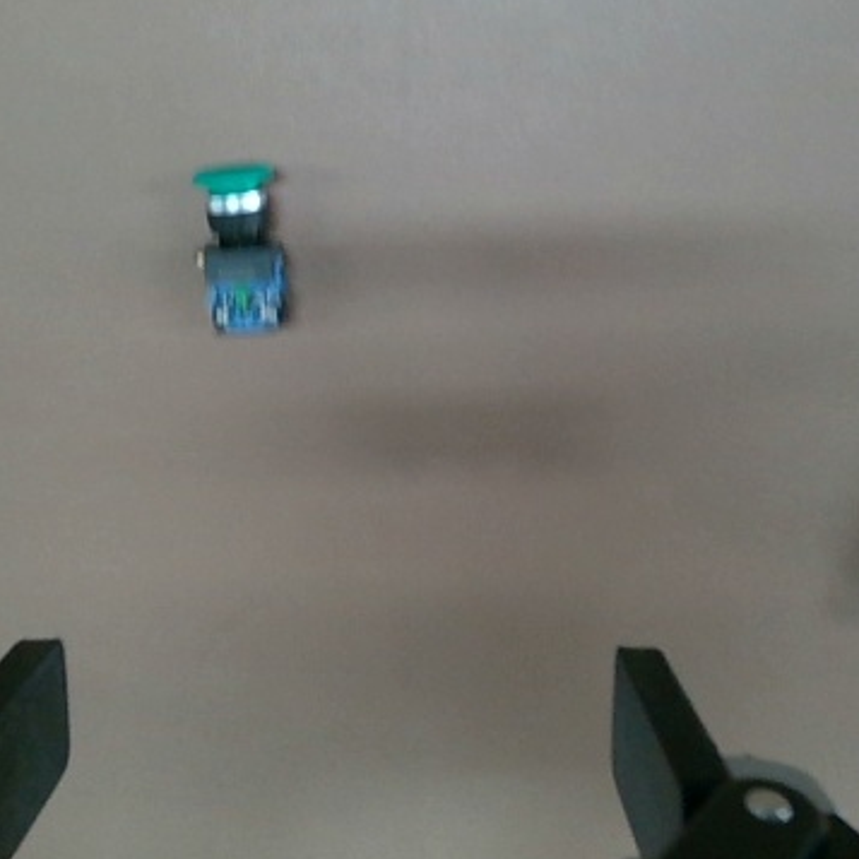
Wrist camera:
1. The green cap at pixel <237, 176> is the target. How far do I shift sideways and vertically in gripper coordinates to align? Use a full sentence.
To line the gripper up with the green cap at pixel <237, 176> in its own frame, it should move 6.6 centimeters to the left and 9.9 centimeters up.
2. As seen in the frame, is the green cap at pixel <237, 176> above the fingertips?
Yes.
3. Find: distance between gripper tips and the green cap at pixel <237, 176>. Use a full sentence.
From the fingertips, the distance to the green cap at pixel <237, 176> comes to 30.1 centimeters.
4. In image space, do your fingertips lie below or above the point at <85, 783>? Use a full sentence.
In the picture, the fingertips are above the point at <85, 783>.
